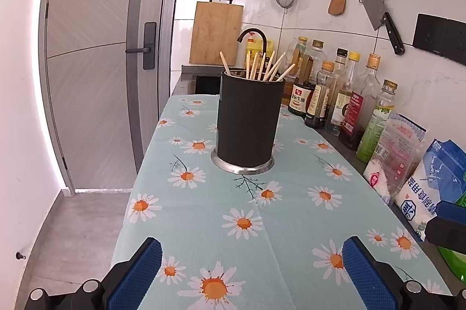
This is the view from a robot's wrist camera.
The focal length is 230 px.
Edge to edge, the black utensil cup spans 10 centimetres.
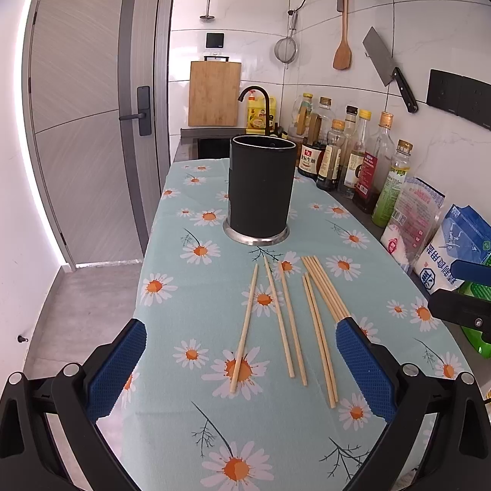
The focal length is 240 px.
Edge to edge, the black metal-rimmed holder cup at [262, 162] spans 10 centimetres.
